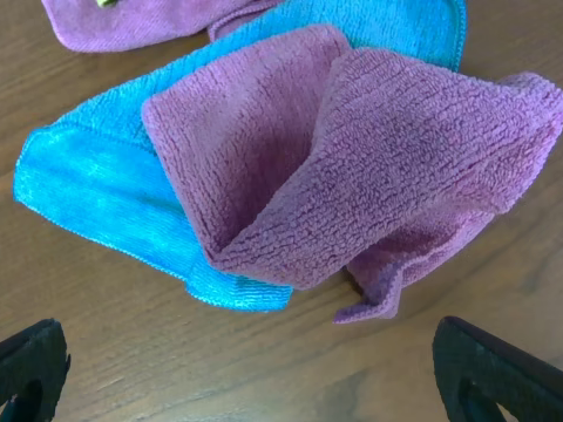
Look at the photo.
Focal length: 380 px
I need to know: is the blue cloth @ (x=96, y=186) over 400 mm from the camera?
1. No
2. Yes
1. No
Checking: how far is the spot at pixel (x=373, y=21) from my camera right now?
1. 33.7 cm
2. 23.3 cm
2. 23.3 cm
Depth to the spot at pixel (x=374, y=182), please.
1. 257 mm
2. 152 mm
2. 152 mm
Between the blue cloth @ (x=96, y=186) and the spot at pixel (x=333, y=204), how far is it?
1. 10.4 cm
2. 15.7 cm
2. 15.7 cm
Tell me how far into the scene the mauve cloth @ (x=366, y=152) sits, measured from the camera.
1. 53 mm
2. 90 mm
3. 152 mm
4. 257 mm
3. 152 mm
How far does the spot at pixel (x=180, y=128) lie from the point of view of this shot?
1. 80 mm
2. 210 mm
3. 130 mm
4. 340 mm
2. 210 mm
